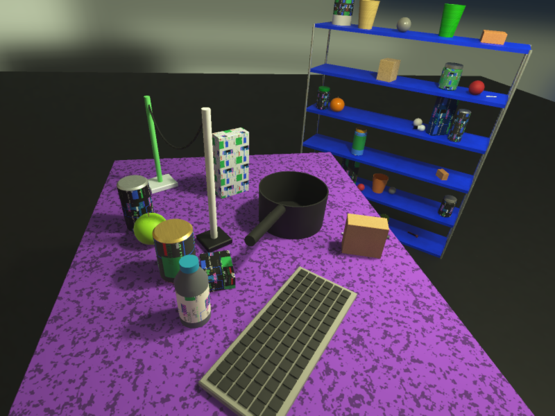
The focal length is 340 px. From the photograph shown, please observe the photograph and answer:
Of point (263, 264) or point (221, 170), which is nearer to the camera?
point (263, 264)

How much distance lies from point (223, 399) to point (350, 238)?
41.2 cm

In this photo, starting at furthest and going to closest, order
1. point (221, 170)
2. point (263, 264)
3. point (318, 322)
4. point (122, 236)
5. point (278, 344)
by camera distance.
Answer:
point (221, 170) → point (122, 236) → point (263, 264) → point (318, 322) → point (278, 344)

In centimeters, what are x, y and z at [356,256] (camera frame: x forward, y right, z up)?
(76.5, 17.8, -11.1)

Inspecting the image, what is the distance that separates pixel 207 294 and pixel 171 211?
365mm

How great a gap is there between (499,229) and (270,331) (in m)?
1.930

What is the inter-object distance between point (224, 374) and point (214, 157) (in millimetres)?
547

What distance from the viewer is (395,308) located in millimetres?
647

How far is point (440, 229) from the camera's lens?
6.403 ft

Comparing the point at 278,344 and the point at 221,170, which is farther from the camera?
the point at 221,170

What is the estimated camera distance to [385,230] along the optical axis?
28.37 inches

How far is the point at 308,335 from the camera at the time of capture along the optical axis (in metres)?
0.571

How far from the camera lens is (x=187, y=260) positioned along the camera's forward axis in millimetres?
537

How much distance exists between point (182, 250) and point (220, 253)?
0.096 m

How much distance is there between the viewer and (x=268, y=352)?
0.538 metres

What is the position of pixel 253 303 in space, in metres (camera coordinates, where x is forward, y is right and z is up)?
(0.640, -0.045, -0.180)

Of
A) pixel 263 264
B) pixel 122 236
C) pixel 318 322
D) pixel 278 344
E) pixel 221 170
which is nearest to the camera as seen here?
pixel 278 344

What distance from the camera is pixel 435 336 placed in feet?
1.970

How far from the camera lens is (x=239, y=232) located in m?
0.815

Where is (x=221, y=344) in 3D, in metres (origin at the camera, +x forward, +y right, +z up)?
(0.564, -0.093, -0.228)

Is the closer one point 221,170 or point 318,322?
point 318,322

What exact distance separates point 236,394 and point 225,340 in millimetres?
104

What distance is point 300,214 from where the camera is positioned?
0.762 m
